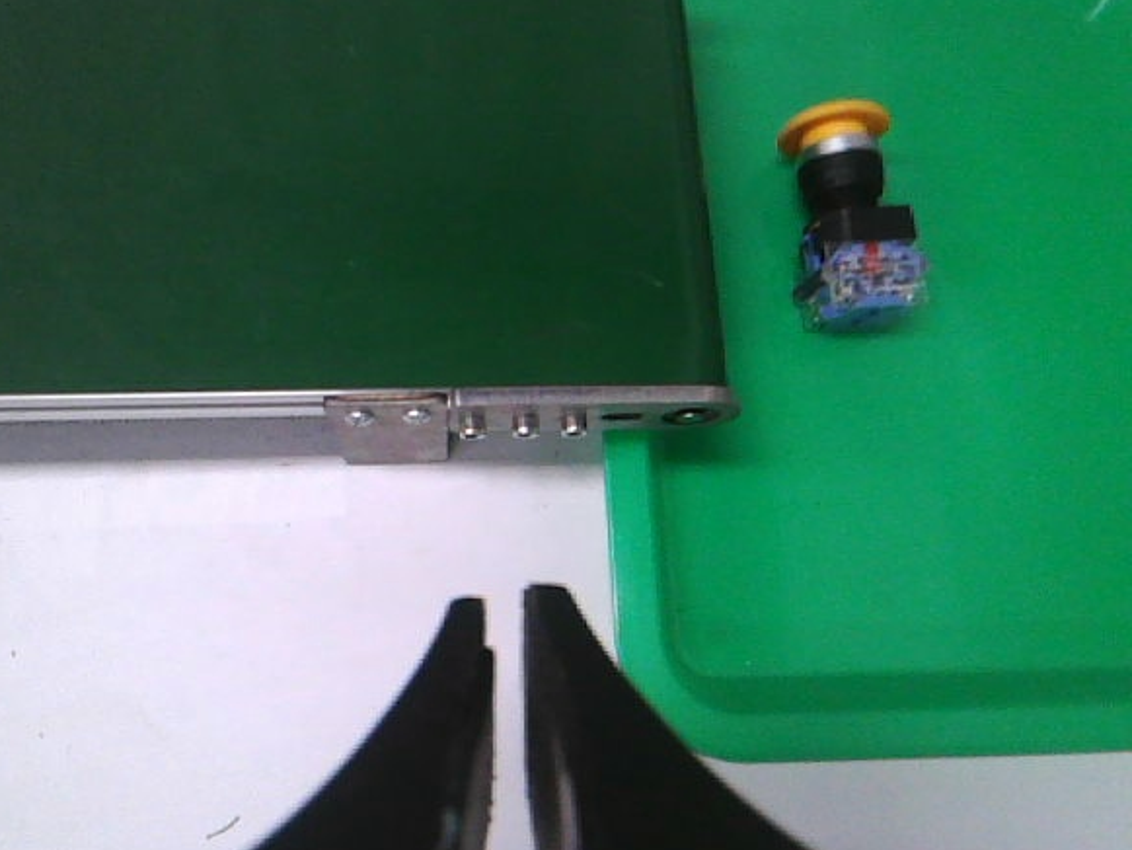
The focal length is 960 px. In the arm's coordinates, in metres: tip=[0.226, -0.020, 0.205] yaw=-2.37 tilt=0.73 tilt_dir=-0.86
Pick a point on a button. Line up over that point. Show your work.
Button: pixel (850, 223)
Spot straight below the gripper: (498, 735)
Offset right in the picture ≈ 0.120 m
Offset up in the picture ≈ 0.158 m
Picture right, in the arm's axes = (cos(yaw), sin(yaw)) = (cos(-2.37), sin(-2.37)) = (-0.717, -0.697)
Picture up, in the arm's axes = (-sin(yaw), cos(yaw)) = (0.697, -0.717)
Move = offset right × picture right + offset up × picture up = 0.120 × (-0.717, -0.697) + 0.158 × (0.697, -0.717) = (0.024, -0.197) m
Target = tip + move = (0.226, -0.020) + (0.024, -0.197) = (0.250, -0.217) m
Length of the move = √(0.024² + (-0.197)²) = 0.198 m
Lined up to begin with (within 0.02 m)? 0.198 ≥ 0.02, so no
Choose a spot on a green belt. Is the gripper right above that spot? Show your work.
Green belt: pixel (277, 154)
Spot straight below the gripper: (498, 735)
Offset right in the picture ≈ -0.061 m
Offset up in the picture ≈ 0.153 m
Picture right, in the arm's axes = (cos(yaw), sin(yaw)) = (cos(-2.37), sin(-2.37)) = (-0.717, -0.697)
Picture up, in the arm's axes = (-sin(yaw), cos(yaw)) = (0.697, -0.717)
Move = offset right × picture right + offset up × picture up = -0.061 × (-0.717, -0.697) + 0.153 × (0.697, -0.717) = (0.150, -0.067) m
Target = tip + move = (0.226, -0.020) + (0.150, -0.067) = (0.376, -0.087) m
Length of the move = √(0.150² + (-0.067)²) = 0.164 m
Lined up (within 0.02 m)? 0.164 ≥ 0.02, so no
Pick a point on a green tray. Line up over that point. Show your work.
Green tray: pixel (899, 605)
Spot straight below the gripper: (498, 735)
Offset right in the picture ≈ 0.130 m
Offset up in the picture ≈ 0.038 m
Picture right, in the arm's axes = (cos(yaw), sin(yaw)) = (cos(-2.37), sin(-2.37)) = (-0.717, -0.697)
Picture up, in the arm's axes = (-sin(yaw), cos(yaw)) = (0.697, -0.717)
Move = offset right × picture right + offset up × picture up = 0.130 × (-0.717, -0.697) + 0.038 × (0.697, -0.717) = (-0.067, -0.118) m
Target = tip + move = (0.226, -0.020) + (-0.067, -0.118) = (0.159, -0.138) m
Length of the move = √((-0.067)² + (-0.118)²) = 0.136 m
Lined up to begin with (within 0.02 m)? 0.136 ≥ 0.02, so no
